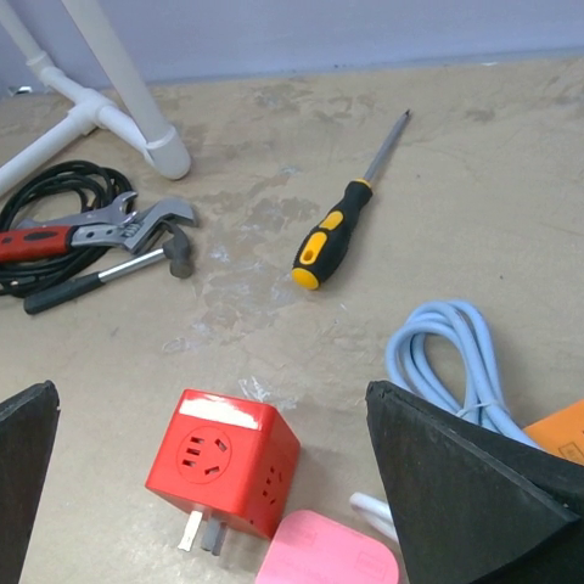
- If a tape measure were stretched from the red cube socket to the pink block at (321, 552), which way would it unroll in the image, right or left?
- Right
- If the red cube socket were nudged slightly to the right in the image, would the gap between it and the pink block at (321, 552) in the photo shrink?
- Yes
